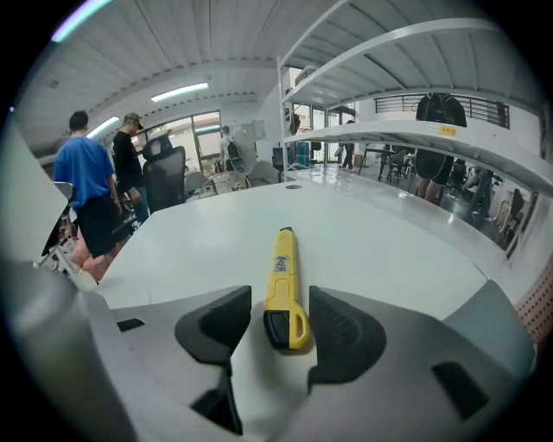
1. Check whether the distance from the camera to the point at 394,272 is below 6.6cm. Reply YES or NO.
NO
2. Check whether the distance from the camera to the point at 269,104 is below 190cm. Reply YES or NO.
NO
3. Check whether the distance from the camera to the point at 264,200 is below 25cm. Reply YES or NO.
NO
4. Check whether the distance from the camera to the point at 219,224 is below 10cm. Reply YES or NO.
NO
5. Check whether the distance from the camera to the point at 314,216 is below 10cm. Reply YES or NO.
NO
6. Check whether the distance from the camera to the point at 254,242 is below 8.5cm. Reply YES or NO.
NO
